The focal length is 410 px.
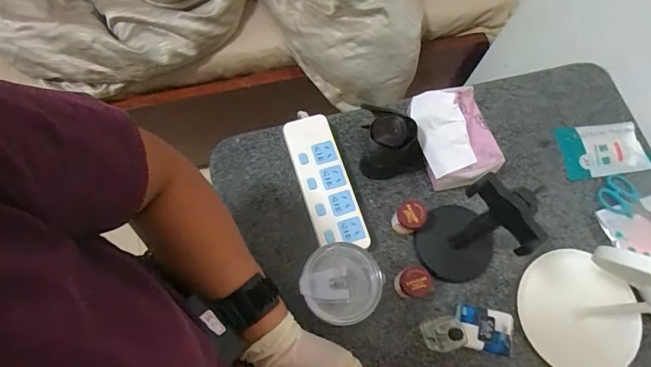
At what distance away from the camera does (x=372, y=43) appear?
917mm

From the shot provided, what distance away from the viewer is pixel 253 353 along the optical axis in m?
0.389

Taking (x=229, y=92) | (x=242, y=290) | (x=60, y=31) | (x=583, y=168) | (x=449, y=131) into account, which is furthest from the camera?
(x=229, y=92)

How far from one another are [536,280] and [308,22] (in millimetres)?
713

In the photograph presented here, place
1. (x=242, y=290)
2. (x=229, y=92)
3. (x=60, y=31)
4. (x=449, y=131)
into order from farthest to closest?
(x=229, y=92) > (x=60, y=31) > (x=449, y=131) > (x=242, y=290)

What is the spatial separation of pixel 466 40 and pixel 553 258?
2.305 ft

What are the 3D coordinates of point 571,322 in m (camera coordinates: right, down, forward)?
(0.343, 0.193, 0.569)

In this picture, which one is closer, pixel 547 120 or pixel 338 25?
pixel 547 120

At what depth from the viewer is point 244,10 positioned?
3.232 feet

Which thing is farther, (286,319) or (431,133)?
(431,133)

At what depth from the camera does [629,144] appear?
66.1cm

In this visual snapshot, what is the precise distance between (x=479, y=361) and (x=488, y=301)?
0.082 m

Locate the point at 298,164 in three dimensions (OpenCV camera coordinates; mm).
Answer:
(-40, -29, 611)

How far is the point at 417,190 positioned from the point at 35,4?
88.8cm

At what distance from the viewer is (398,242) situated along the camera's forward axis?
60.7 centimetres

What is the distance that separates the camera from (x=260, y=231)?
0.600 m

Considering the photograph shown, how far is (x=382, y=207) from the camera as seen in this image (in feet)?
2.033

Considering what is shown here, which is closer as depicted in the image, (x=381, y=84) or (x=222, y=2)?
(x=222, y=2)

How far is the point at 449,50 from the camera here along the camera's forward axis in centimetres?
111.5

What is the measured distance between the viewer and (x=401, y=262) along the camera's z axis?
23.68 inches

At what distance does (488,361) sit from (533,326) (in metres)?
0.081

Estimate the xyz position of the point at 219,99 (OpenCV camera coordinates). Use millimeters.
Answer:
(-262, -207, 1003)

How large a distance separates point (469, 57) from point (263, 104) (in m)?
0.587
